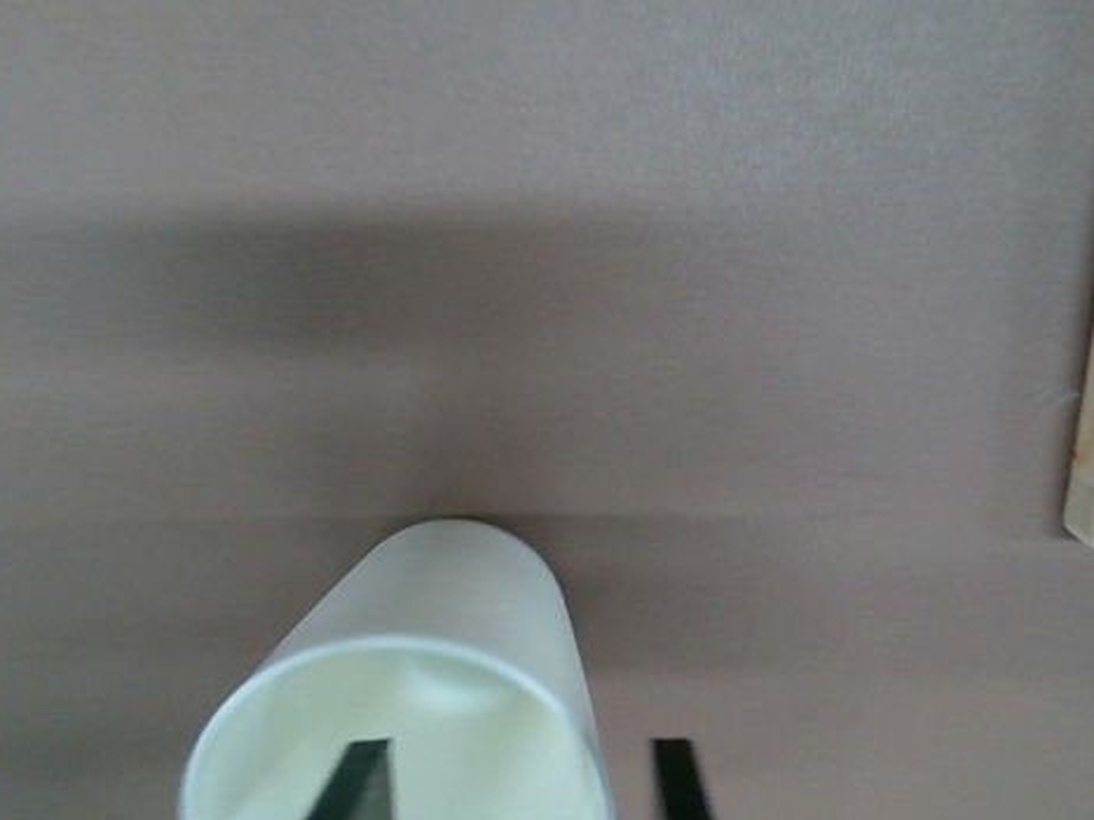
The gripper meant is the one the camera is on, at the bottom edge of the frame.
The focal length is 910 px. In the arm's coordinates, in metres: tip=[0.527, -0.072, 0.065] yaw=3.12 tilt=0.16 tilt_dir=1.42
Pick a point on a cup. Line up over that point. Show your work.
Cup: at (504, 783)
Going straight down, the gripper lands at: (540, 609)
Gap right in the picture ~ -0.006 m
Gap up in the picture ~ -0.027 m
Picture right, in the arm's axes = (cos(yaw), sin(yaw)) = (cos(3.12), sin(3.12)) = (-1.000, 0.022)
Picture up, in the arm's axes = (-sin(yaw), cos(yaw)) = (-0.022, -1.000)
Move = gap right * picture right + gap up * picture up = -0.006 * (-1.000, 0.022) + (-0.027) * (-0.022, -1.000) = (0.007, 0.027) m
New position = tip + move = (0.527, -0.072) + (0.007, 0.027) = (0.534, -0.045) m
Distance to move = sqrt(0.007**2 + 0.027**2) = 0.028 m
Already lined up (within 0.02 m)? 0.028 >= 0.02, so no
